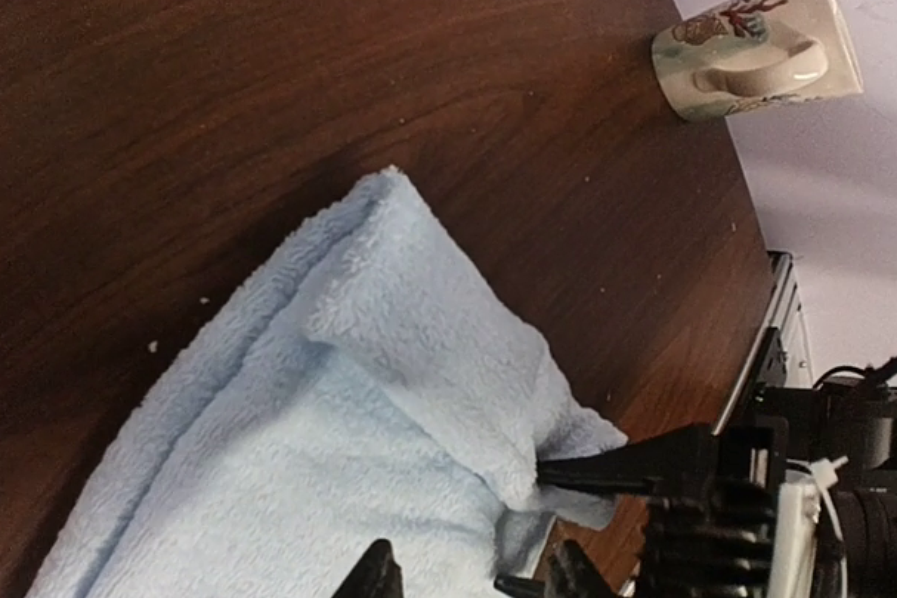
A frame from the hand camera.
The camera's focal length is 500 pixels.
1. For the mug to stay on its side of the gripper but get farther away, must it move left or right in the camera's view?
Right.
2. Would a sideways shift to the camera's left take the gripper away from or toward the mug?
Away from.
